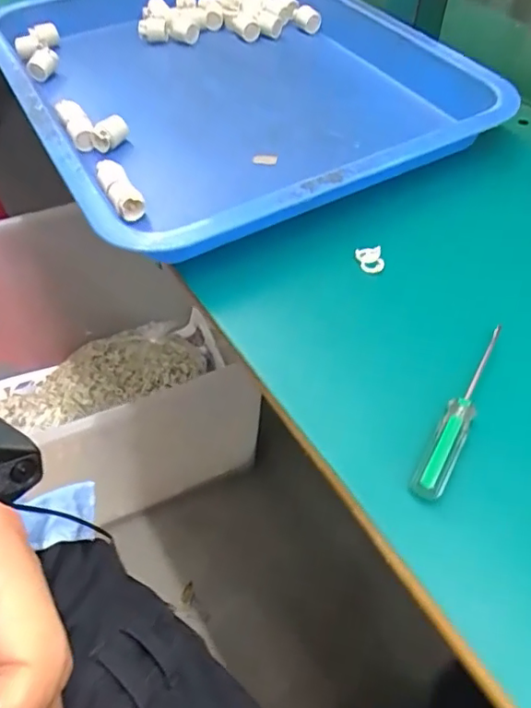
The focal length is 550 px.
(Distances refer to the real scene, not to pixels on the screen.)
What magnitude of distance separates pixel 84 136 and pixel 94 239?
62.2 centimetres

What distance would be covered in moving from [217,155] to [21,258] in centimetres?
71.0

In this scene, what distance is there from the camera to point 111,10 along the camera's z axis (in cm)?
58.2

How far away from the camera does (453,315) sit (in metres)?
0.560

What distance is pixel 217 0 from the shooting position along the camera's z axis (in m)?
0.595

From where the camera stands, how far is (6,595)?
147 millimetres

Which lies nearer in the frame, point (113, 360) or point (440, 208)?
point (440, 208)

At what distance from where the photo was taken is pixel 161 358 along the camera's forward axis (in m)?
1.133

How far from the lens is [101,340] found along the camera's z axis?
117.0 centimetres

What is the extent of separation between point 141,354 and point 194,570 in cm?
43.8

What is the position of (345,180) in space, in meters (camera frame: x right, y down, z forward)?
(0.054, -0.117, 0.368)

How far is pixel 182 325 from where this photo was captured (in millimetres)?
1289

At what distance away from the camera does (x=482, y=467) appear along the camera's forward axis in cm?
58.9

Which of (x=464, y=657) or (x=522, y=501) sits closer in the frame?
(x=464, y=657)

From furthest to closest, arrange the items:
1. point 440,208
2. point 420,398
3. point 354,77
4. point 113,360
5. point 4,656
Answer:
point 113,360 > point 420,398 > point 354,77 > point 440,208 > point 4,656

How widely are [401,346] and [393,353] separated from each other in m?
0.016

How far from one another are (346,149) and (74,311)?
837 millimetres

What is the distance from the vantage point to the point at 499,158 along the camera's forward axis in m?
0.443

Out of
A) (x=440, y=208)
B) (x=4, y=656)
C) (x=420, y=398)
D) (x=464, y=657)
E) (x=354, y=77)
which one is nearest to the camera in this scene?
(x=4, y=656)

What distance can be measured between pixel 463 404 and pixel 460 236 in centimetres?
25.9

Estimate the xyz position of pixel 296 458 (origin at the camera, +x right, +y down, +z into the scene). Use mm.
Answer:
(58, 197, 1033)

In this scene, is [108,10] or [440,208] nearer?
[440,208]

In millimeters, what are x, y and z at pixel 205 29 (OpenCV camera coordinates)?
(-65, -347, 587)
